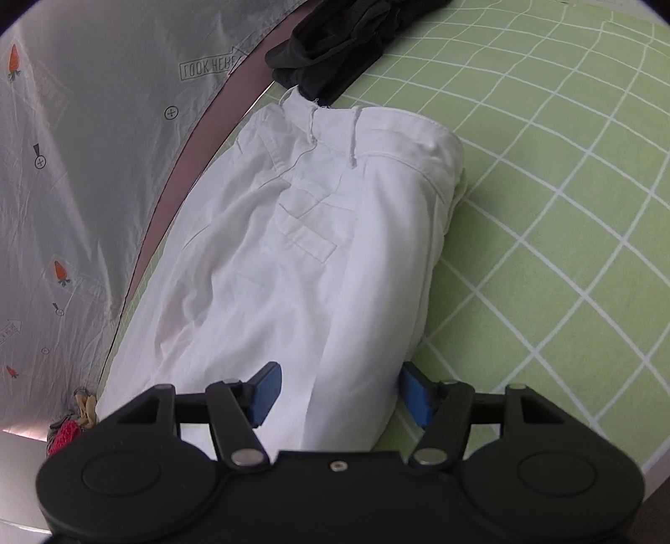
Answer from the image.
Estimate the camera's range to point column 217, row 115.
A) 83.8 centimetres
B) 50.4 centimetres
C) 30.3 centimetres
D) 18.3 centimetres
B) 50.4 centimetres
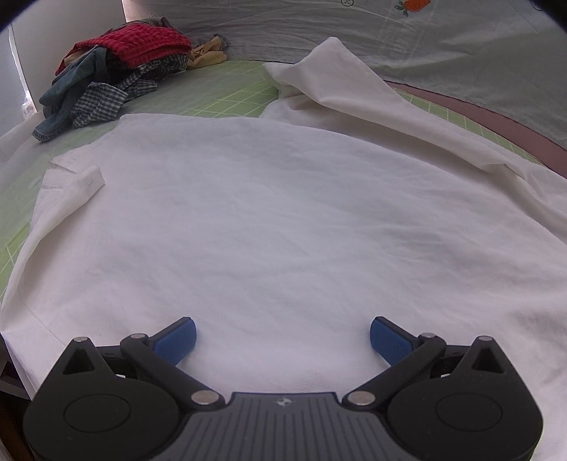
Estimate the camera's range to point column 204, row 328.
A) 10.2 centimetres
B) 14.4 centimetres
B) 14.4 centimetres
